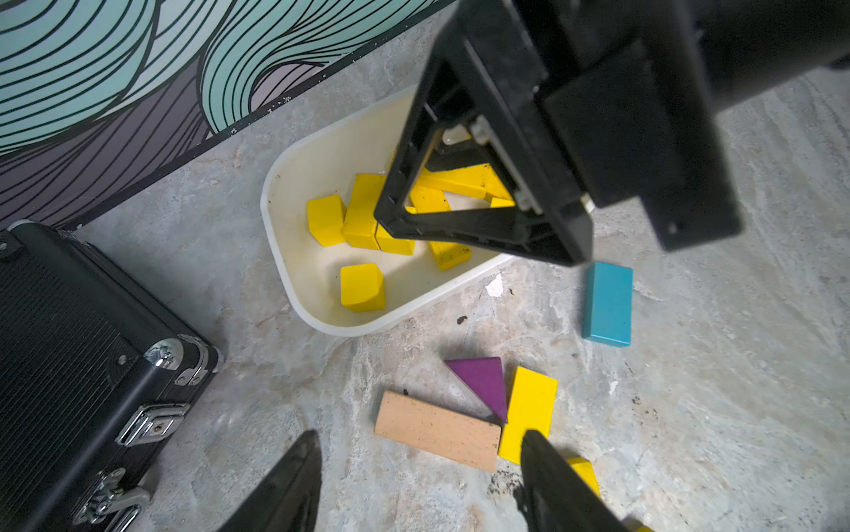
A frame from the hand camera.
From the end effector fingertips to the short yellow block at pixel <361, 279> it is 6.2in.
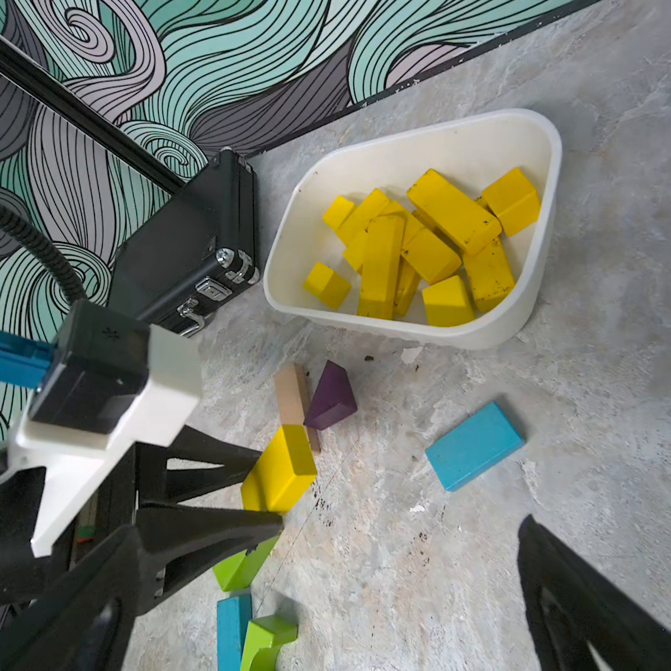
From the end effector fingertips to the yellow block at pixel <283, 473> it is 4.1in.
